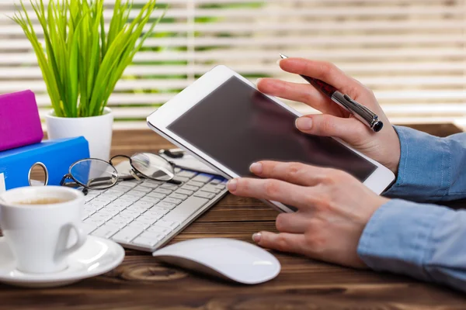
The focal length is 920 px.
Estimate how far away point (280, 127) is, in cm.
84.8
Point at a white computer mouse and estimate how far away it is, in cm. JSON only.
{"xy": [222, 260], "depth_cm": 70.0}
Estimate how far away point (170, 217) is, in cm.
80.0
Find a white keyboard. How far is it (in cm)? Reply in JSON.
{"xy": [151, 208], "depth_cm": 81.9}
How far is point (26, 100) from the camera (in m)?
0.873
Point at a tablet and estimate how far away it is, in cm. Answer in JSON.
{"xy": [252, 131], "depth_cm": 83.2}
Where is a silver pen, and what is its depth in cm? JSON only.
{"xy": [346, 103], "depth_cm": 87.9}
